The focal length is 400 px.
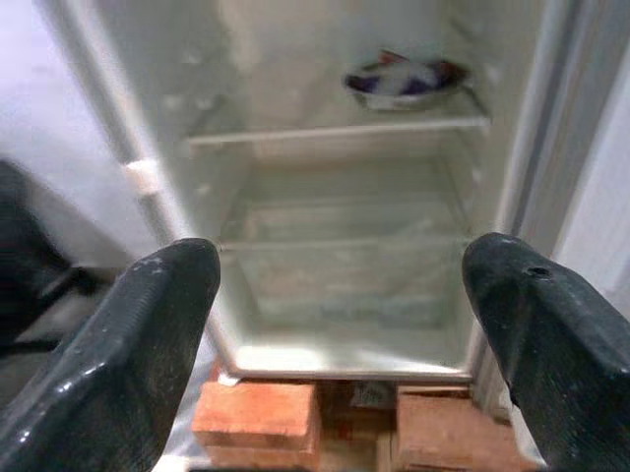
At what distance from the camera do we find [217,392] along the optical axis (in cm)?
73.0

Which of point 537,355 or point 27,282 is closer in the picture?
point 537,355

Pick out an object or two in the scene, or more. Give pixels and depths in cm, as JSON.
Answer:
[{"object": "covered bowl", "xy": [403, 78], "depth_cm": 51.5}]

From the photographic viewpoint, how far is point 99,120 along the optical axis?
41.1cm

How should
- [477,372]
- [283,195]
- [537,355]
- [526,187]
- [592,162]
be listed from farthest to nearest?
[283,195]
[477,372]
[526,187]
[592,162]
[537,355]

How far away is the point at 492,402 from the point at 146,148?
0.602 metres

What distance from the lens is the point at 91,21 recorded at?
1.198 ft

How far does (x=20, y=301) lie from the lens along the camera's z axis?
2.691 ft

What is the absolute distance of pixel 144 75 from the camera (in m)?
0.437

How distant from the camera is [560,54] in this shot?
0.322m

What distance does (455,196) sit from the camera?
646mm

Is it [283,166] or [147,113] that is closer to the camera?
[147,113]

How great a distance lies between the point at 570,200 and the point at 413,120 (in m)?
0.196

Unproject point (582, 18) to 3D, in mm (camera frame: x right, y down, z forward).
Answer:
(201, -165, 299)

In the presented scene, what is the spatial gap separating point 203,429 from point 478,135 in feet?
2.096

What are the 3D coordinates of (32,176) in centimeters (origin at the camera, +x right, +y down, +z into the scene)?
(-72.2, -15.4, 102.0)

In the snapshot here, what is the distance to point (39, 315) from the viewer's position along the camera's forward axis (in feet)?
2.917

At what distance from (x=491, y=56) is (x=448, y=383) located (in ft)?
1.664
